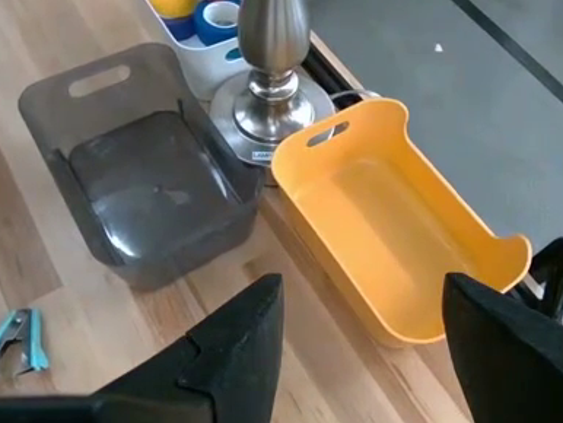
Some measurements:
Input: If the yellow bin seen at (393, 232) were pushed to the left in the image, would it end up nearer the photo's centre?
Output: Yes
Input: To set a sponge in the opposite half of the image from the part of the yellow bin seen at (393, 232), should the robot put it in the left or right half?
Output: Left
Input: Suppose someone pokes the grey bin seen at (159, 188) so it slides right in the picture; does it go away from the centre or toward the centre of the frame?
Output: Toward the centre
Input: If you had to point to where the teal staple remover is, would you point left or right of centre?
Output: Left
